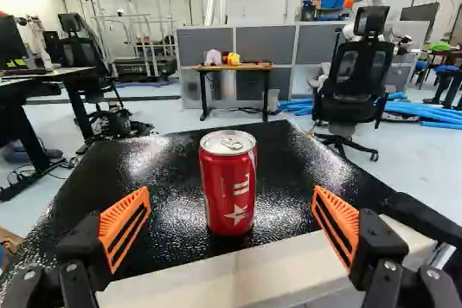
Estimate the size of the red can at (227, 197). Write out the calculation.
Actual size ≈ 11.1 cm
Endpoints: (227, 130), (227, 234)
Size in pixels = 234 − 130 = 104 px
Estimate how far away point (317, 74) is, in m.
3.143
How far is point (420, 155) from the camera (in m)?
1.952
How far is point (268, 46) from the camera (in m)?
2.859
